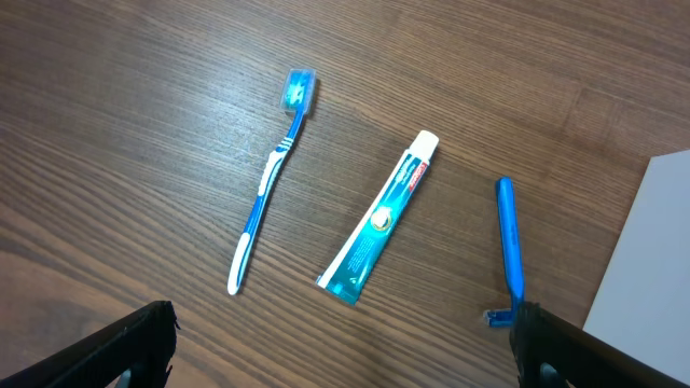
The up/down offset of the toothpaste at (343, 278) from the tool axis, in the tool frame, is 4.1 in down.
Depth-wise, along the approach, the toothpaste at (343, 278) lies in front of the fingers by 5.6 in.
